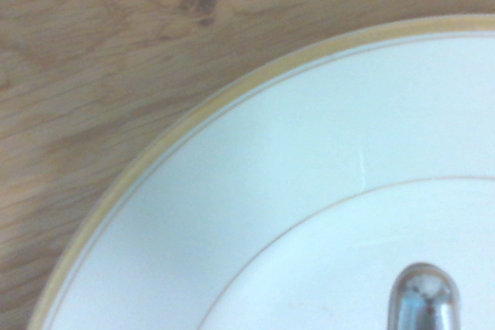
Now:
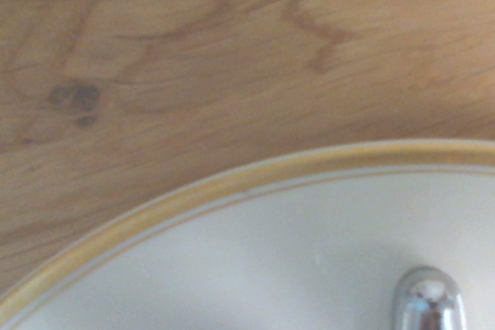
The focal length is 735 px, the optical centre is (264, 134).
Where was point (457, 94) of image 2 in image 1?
out of view
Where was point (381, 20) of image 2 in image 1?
out of view
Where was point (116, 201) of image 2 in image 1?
[230, 79]
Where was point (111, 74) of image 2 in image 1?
out of view
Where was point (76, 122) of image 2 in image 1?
[199, 22]
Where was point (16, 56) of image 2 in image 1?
out of view
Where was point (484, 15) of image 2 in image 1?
out of view
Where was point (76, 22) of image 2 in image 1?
out of view
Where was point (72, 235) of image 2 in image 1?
[199, 105]
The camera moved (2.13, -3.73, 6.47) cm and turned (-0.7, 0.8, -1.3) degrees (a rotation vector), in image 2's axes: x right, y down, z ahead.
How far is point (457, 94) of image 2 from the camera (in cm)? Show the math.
In image 1: out of view, so can't triangulate
Estimated depth ≈ 17.5 cm
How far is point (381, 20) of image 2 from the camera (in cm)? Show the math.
In image 1: out of view, so can't triangulate
Estimated depth ≈ 17.5 cm
